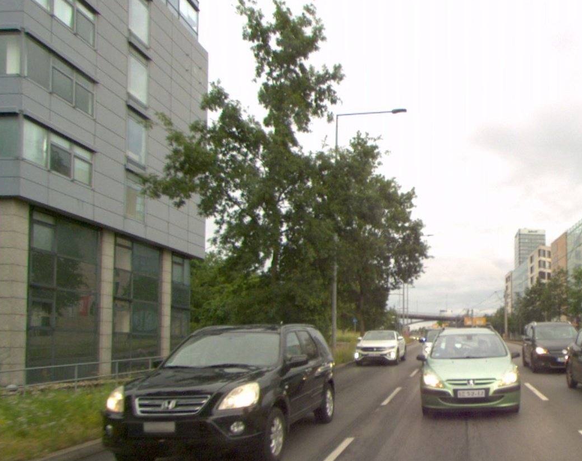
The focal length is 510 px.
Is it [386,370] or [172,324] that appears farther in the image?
[172,324]

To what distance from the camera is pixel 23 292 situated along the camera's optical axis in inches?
1001

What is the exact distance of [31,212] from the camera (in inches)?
1053

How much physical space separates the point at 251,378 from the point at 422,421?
11.5 feet

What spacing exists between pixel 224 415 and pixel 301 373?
4.66ft

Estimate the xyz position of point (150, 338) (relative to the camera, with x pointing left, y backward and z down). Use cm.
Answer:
(752, -3263, 636)

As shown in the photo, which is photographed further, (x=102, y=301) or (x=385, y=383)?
(x=102, y=301)

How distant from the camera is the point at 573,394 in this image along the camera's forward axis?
9.90 meters

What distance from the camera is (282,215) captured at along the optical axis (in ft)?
67.0

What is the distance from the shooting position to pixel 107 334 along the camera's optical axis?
96.8 feet

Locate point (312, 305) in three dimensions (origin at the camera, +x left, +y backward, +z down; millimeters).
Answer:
(-763, -16670, 2340)

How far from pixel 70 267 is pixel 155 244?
6279 millimetres

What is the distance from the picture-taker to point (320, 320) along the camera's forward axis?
1795 cm

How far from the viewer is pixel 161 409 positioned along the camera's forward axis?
17.9 ft

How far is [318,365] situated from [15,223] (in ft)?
67.4

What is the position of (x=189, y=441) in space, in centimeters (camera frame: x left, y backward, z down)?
(97, -540, 211)

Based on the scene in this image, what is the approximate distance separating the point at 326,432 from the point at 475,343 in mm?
3280

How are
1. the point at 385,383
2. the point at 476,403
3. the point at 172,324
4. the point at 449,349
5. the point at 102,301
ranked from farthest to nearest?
1. the point at 172,324
2. the point at 102,301
3. the point at 385,383
4. the point at 449,349
5. the point at 476,403

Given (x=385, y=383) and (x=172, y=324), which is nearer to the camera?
(x=385, y=383)

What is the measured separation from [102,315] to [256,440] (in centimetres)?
2548

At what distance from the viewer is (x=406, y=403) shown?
10400 mm

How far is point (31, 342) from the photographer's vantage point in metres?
25.5

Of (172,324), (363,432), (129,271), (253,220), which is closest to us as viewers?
(363,432)
